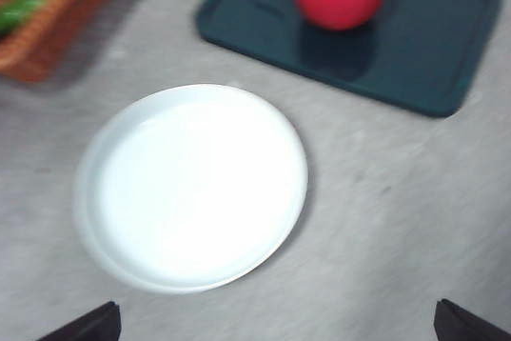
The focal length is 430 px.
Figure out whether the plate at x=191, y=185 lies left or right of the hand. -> Left
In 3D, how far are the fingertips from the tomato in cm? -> 31.5 cm
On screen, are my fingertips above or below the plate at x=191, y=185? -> Below
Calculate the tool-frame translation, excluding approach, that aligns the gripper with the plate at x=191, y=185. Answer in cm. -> 7.2 cm left, 3.8 cm down
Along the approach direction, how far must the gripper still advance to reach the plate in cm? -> 24.1 cm
